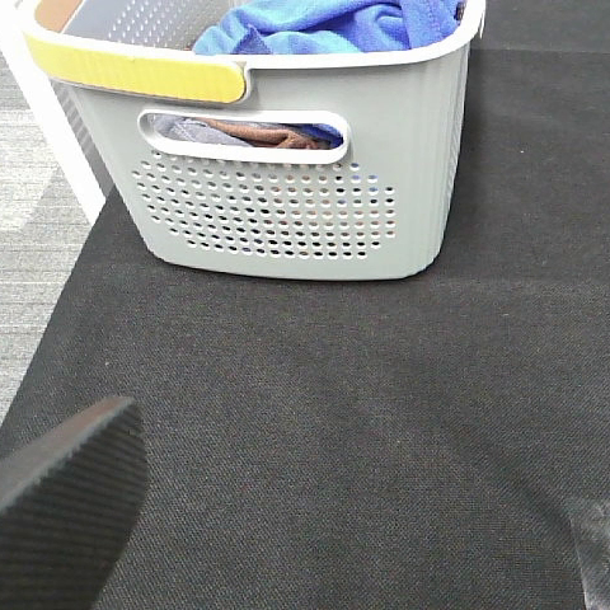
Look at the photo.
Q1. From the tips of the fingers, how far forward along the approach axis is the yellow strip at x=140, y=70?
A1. 246 millimetres

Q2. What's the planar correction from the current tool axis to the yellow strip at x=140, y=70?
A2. left 130 millimetres, then up 56 millimetres

